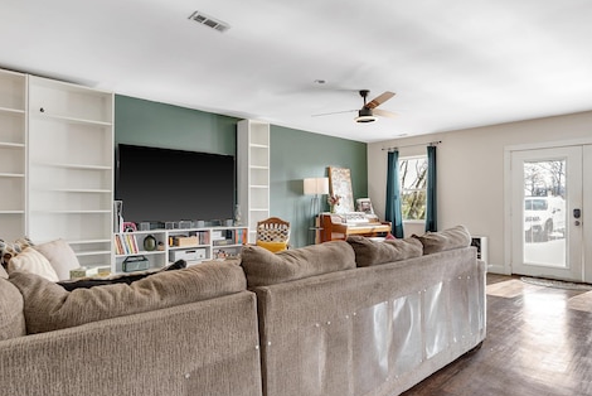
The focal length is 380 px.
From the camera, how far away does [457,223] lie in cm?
702

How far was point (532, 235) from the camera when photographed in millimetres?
6330

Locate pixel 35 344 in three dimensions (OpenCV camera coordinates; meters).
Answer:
(-0.69, 0.39, 0.96)

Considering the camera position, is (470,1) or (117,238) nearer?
(470,1)

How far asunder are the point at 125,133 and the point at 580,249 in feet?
21.8

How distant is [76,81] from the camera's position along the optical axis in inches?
157

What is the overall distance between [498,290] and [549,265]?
5.01 feet

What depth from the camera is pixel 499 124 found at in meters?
6.56

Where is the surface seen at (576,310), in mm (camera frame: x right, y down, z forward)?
(2980, 1206, 4248)

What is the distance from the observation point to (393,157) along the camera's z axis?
771 cm

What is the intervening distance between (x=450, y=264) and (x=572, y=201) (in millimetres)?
4448

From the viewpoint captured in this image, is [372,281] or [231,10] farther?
[231,10]

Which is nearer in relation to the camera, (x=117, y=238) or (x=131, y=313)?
(x=131, y=313)

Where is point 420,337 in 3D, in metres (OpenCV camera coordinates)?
(0.76, 0.86, 2.39)

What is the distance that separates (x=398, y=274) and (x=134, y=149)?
12.0 ft

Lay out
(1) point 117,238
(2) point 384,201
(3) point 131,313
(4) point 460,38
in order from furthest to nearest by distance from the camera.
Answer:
1. (2) point 384,201
2. (1) point 117,238
3. (4) point 460,38
4. (3) point 131,313

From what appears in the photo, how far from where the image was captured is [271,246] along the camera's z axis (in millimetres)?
5122

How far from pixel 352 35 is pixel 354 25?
17cm

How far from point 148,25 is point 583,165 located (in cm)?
617

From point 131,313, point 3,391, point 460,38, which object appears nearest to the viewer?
point 3,391

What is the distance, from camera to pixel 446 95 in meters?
4.76

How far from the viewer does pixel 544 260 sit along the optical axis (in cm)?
620

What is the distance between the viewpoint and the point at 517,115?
19.4 feet
